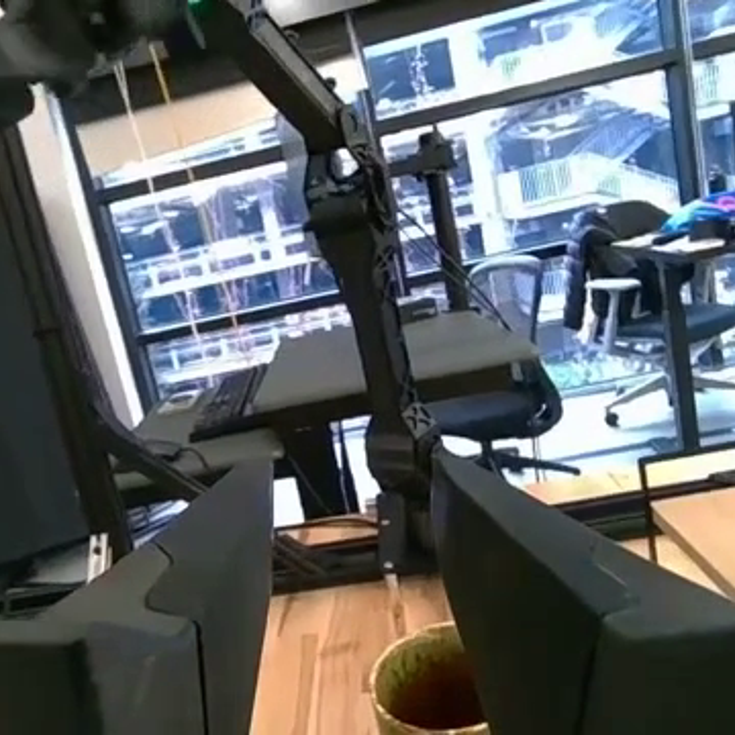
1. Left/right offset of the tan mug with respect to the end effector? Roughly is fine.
I'd say 0.07 meters to the right.
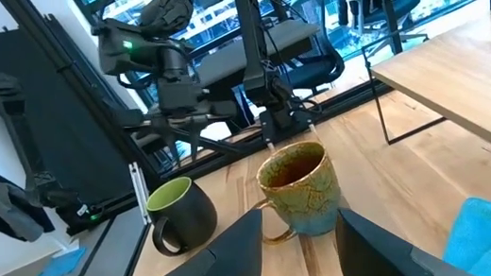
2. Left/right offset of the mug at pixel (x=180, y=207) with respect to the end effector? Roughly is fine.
I'd say 0.16 meters to the left.
